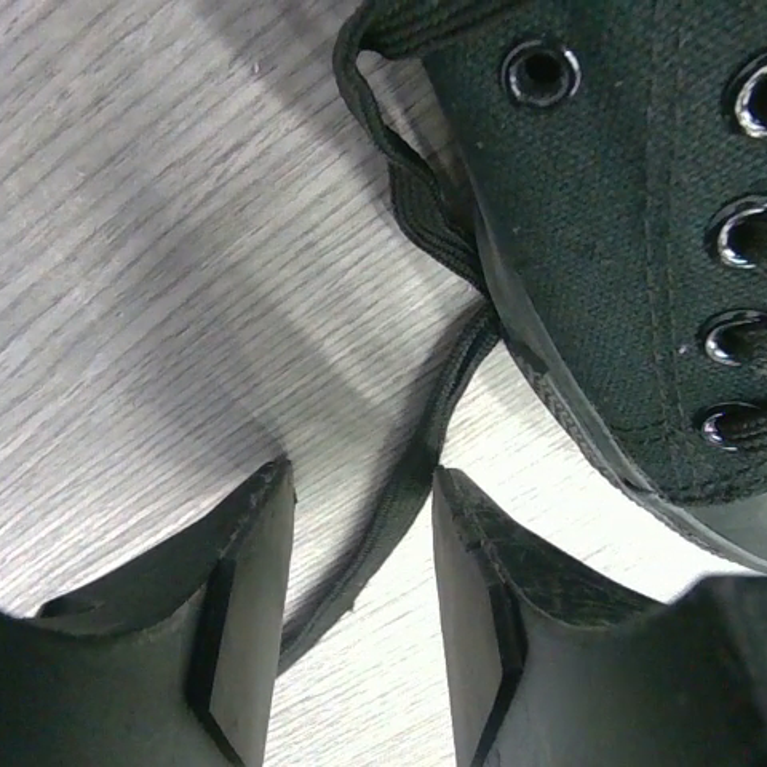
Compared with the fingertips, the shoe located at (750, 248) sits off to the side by 4.7 centimeters right.
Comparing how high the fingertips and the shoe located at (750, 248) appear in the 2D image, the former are lower.
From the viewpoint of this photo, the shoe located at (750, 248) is 7.9 centimeters away.
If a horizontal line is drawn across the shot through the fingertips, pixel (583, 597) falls below it.
